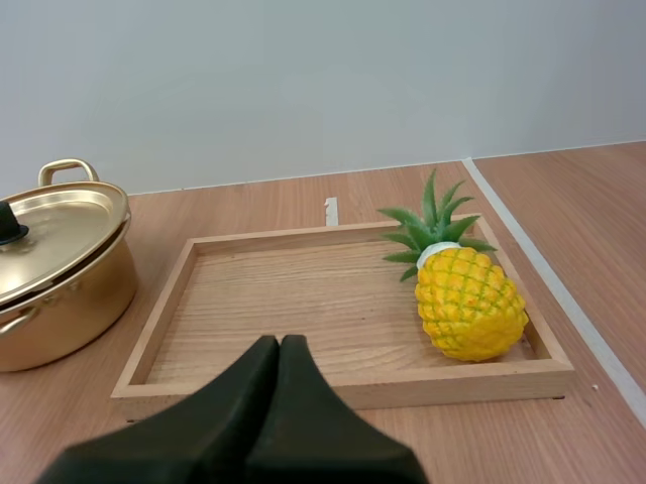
Please tell me the depth of the point at (x=393, y=225) as seen from the camera.
=> 33.4cm
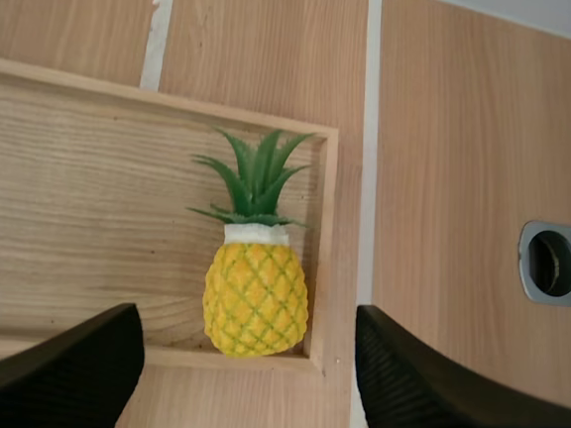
Please tell me the depth of the point at (x=440, y=377) as seen from the camera.
=> 7.0cm
